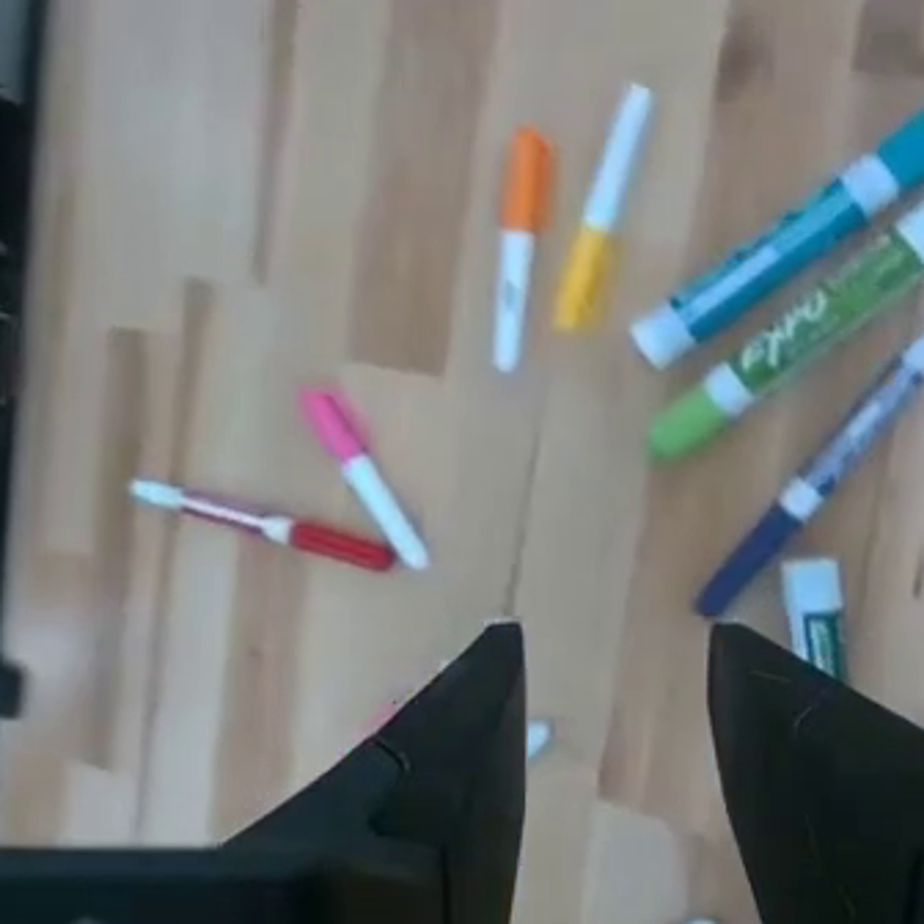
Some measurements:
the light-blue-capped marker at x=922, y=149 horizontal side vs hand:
right
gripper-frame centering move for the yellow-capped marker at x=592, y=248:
right by 0.4 in, up by 1.1 in
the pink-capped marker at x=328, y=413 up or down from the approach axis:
down
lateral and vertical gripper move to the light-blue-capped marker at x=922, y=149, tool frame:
right by 4.2 in, up by 2.4 in
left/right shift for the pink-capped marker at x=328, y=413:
left by 3.6 in
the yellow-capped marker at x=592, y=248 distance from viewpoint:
12.2 in
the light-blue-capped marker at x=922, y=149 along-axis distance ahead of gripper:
7.5 in
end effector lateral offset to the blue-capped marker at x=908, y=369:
right by 4.2 in
